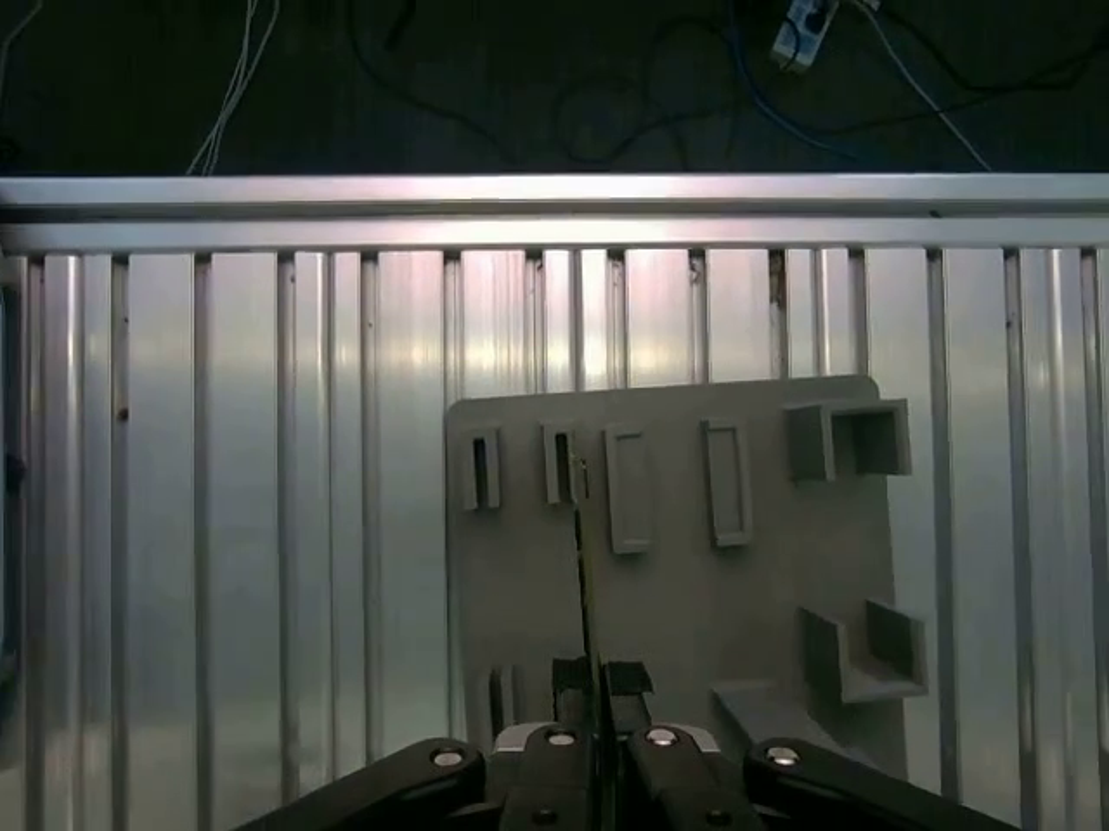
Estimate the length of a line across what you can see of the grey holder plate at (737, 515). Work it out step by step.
Real span ≈ 20.8 cm
Edge pixels: (451, 599), (890, 572)
Span in pixels = √((890 − 451)² + (599 − 572)²) = 440 px
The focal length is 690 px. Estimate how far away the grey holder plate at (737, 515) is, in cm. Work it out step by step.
Depth = focal length × real span ÷ span in pixels = 690 × 20.8 ÷ 440 = 32.6 cm
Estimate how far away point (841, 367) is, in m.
0.335
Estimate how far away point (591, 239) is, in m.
0.334
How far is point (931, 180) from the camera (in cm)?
33.8
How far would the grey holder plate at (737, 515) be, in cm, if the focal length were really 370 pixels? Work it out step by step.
Depth = focal length × real span ÷ span in pixels = 370 × 20.8 ÷ 440 = 17.5 cm
